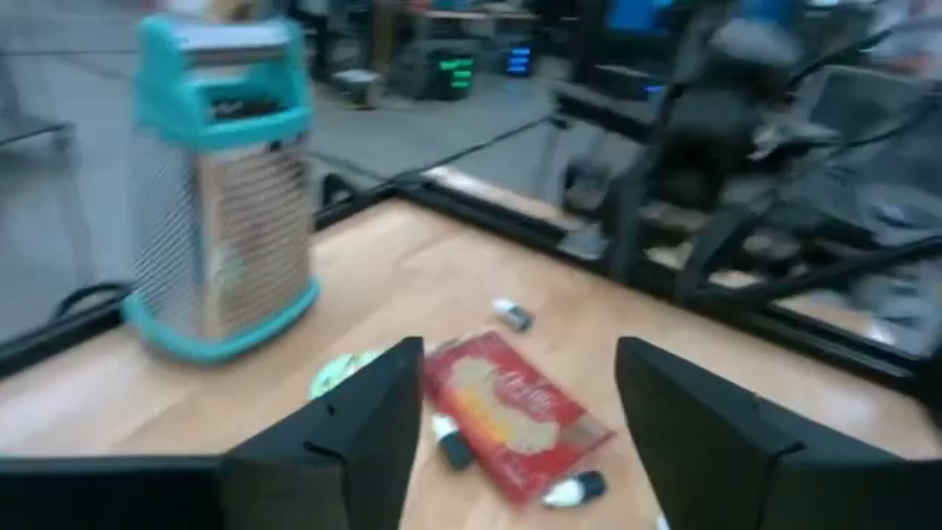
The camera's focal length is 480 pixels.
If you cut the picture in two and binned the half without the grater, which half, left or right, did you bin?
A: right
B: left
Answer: A
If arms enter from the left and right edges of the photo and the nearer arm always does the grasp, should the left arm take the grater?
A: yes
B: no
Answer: A
